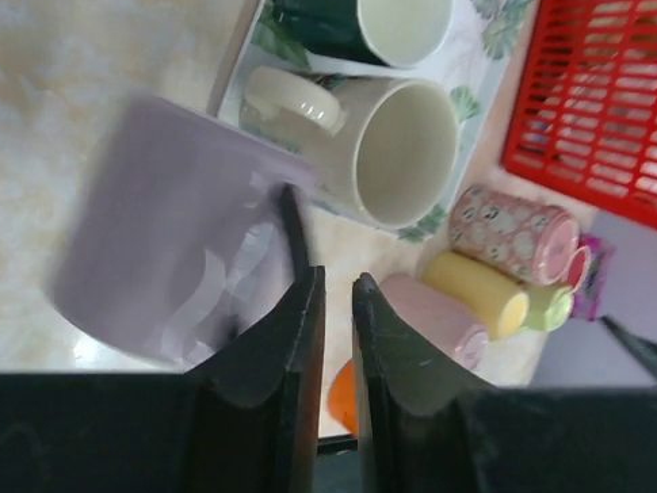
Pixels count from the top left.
Depth estimate for the surface at (539, 114), please. Report lengths in inches. Answer in a sentence.
The z-distance from the camera to the surface at (539, 114) is 23.8in.
Measure how much further back the surface at (650, 172) is relative to the surface at (61, 69). Report lengths in inches. Answer in a sentence.
The extra depth of the surface at (650, 172) over the surface at (61, 69) is 8.8in.
Give me the range from the camera to the surface at (393, 366). Report lengths in inches. Answer in a sentence.
Seen from the camera, the surface at (393, 366) lies at a depth of 3.3in.
Less than 6in from the camera: is that where the surface at (329, 77) is? Answer yes or no.
no
Estimate the distance from the camera to the surface at (2, 264). Report lengths in inches. Answer in a sentence.
The surface at (2, 264) sits 12.6in from the camera.
How far away does the surface at (449, 62) sit from the point where this was shot in inches? Answer in a sentence.
In camera coordinates, the surface at (449, 62) has a depth of 20.4in.
How far from the surface at (449, 62) is the surface at (393, 366) in inches? Answer in a sentence.
The distance separating the surface at (393, 366) and the surface at (449, 62) is roughly 19.4in.
How far do you reckon the surface at (329, 77) is from the surface at (61, 69) in inches? Answer in a sentence.
The surface at (329, 77) and the surface at (61, 69) sit about 6.4in from each other.
